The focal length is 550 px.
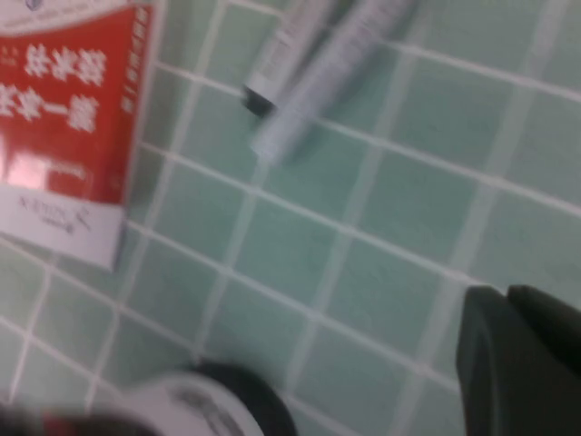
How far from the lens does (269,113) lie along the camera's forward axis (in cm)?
26.3

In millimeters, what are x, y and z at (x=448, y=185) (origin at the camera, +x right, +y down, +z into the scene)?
(71, -16, 236)

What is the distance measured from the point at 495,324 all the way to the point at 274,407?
0.566ft

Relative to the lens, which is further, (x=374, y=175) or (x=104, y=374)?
(x=104, y=374)

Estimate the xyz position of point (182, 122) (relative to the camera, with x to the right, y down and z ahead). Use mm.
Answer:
(-52, -53, 287)

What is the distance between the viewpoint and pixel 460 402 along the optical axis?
229mm

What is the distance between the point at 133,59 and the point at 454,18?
0.511ft

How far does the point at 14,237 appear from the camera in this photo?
0.324 metres

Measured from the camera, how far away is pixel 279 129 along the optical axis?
264mm

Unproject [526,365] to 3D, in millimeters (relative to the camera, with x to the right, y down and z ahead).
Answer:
(35, 20, 80)

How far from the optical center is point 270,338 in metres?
0.262

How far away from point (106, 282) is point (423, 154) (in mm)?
179

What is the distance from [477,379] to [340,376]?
15.1 centimetres

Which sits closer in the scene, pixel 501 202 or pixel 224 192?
pixel 501 202

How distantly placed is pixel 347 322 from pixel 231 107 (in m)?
0.120

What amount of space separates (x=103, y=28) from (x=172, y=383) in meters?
0.180

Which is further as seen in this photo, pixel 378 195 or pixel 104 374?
pixel 104 374

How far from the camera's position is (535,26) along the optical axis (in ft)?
0.746

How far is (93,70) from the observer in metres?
0.282

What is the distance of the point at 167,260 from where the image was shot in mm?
285

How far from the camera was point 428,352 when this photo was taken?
235 mm
